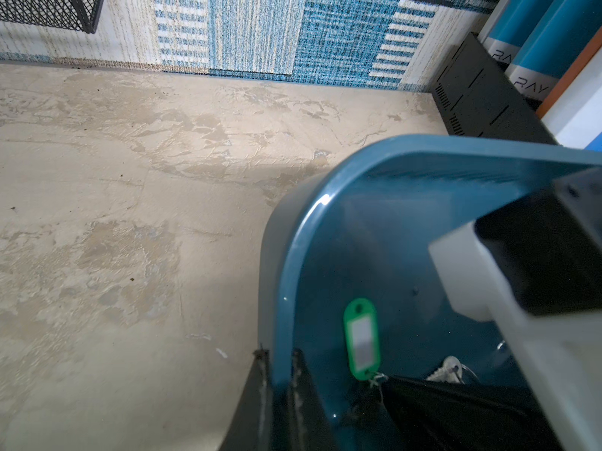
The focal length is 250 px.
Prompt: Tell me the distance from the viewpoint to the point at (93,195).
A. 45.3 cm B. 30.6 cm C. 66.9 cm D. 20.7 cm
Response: D. 20.7 cm

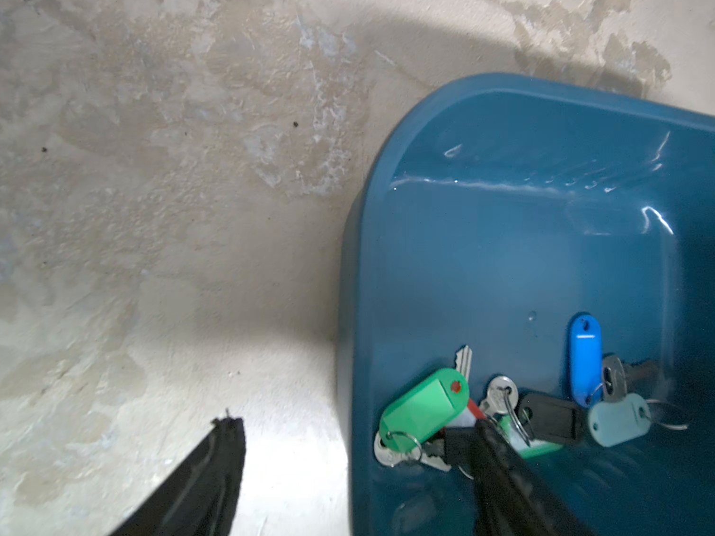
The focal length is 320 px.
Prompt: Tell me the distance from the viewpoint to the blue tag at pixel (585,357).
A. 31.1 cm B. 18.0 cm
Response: B. 18.0 cm

